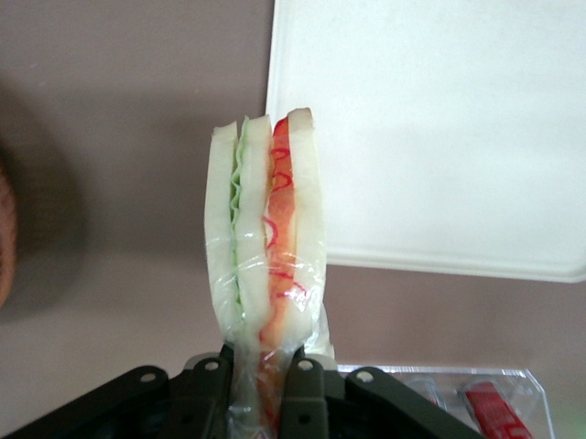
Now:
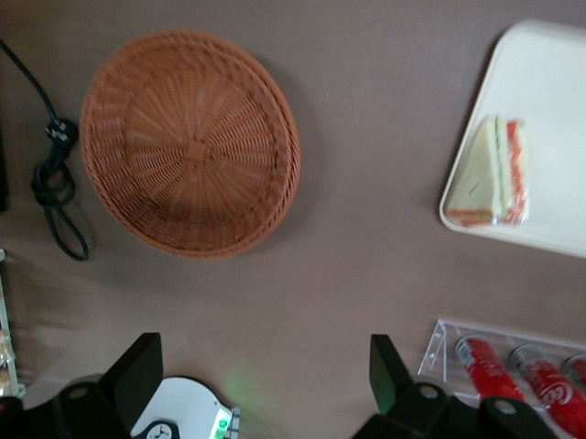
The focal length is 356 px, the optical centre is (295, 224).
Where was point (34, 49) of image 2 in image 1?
out of view
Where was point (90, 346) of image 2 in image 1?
out of view
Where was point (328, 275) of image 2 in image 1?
[140, 335]
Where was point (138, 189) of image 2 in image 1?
out of view
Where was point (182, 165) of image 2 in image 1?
out of view
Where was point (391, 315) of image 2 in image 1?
hidden
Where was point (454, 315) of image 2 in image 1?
hidden
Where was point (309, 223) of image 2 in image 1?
[88, 275]
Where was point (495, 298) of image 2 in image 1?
[365, 334]
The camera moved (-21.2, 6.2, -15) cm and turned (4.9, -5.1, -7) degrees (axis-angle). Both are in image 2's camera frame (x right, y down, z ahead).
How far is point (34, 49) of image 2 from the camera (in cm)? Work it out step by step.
Same point in image 1: out of view, so can't triangulate
Depth ≈ 48.4 cm
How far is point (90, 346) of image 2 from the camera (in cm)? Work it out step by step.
Same point in image 1: out of view, so can't triangulate
Depth ≈ 65.7 cm
